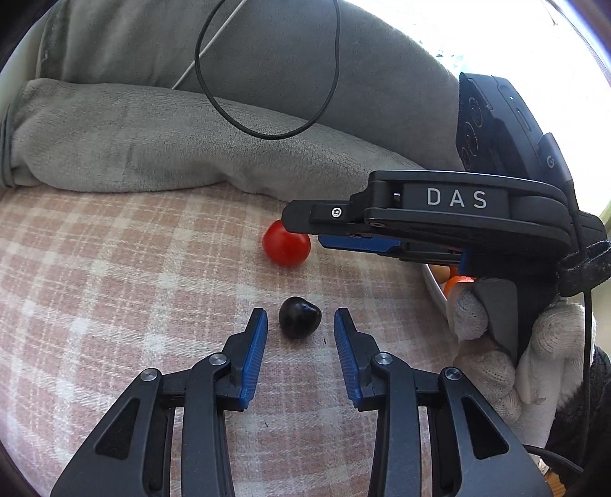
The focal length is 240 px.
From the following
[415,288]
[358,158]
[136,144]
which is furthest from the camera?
[415,288]

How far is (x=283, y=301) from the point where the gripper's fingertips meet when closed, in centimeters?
2.1

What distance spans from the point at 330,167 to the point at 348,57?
10.5 cm

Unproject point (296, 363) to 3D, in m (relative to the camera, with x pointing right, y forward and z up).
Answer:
(-0.003, 0.124, -0.063)

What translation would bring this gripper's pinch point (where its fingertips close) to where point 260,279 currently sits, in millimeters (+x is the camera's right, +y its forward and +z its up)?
(-26, 20, 18)

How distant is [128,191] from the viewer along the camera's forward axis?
0.470 ft

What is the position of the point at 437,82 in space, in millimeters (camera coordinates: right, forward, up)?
(137, 160, 173)

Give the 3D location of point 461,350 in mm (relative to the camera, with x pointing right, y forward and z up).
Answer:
(78, 88, -47)

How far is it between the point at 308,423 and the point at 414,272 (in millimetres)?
187

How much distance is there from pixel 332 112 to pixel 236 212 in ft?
0.412

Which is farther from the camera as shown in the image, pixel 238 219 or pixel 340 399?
pixel 238 219

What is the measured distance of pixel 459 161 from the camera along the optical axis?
0.773ft

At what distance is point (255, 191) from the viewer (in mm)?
195

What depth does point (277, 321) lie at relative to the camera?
13.7cm

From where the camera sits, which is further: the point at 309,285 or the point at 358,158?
the point at 358,158

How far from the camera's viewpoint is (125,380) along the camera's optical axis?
78mm

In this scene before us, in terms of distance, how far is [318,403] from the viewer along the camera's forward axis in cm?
11.3

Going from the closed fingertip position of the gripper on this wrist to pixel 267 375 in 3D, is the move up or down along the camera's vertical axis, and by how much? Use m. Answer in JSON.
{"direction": "down", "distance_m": 0.031}

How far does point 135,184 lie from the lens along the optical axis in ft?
0.471

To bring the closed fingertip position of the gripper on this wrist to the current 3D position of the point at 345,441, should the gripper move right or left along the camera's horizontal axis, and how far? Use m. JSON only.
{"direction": "right", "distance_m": 0.025}

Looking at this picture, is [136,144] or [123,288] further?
[136,144]

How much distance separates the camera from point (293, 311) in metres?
0.127

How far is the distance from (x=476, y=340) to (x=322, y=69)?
21.6cm

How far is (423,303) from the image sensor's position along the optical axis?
0.669ft

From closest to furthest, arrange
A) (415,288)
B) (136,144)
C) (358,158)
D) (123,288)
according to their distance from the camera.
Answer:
(123,288)
(136,144)
(358,158)
(415,288)

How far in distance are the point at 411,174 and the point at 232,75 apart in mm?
176

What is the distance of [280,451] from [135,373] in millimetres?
82
